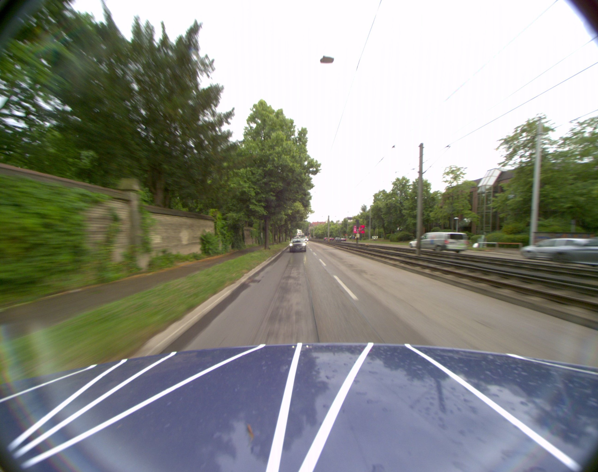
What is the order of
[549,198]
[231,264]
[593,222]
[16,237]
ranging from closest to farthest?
[16,237] → [231,264] → [549,198] → [593,222]

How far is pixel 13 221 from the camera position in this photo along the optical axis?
4.17 m

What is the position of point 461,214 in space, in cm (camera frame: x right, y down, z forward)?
(2527, -367, 3288)

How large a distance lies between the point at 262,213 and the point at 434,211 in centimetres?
3751

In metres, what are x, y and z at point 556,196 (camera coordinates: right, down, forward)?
(25.35, -4.17, 20.77)

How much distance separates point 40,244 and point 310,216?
32.4 metres

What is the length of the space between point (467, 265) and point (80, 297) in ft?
50.6

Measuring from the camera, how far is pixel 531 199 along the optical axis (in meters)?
22.7

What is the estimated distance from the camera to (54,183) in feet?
17.3

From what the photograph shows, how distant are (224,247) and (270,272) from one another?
8.02 m

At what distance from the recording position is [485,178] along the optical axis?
3517 centimetres

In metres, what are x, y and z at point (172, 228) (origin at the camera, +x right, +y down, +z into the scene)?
(-6.16, -0.48, 10.16)

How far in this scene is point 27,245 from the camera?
4.42m

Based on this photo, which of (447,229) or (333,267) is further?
(447,229)

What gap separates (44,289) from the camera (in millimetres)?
4707

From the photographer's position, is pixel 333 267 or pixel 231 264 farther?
pixel 333 267

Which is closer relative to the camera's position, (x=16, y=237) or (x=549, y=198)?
(x=16, y=237)

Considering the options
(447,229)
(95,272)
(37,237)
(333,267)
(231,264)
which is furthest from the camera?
(447,229)

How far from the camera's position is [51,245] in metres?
4.73

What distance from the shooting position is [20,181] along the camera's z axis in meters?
4.57

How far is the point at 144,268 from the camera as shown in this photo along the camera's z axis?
7.71 meters

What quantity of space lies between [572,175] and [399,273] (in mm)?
27487

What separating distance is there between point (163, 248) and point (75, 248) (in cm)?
414
